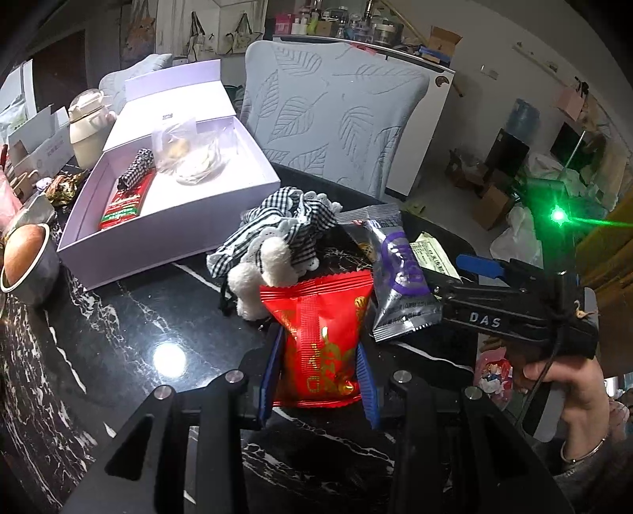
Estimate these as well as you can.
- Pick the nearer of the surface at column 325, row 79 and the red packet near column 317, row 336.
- The red packet near column 317, row 336
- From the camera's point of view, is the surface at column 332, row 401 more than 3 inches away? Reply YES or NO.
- YES
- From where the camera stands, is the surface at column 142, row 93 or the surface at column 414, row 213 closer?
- The surface at column 142, row 93
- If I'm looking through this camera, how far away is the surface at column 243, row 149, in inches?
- 11.3 inches
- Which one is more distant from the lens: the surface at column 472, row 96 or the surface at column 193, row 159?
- The surface at column 472, row 96
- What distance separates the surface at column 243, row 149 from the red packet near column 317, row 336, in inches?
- 11.2 inches
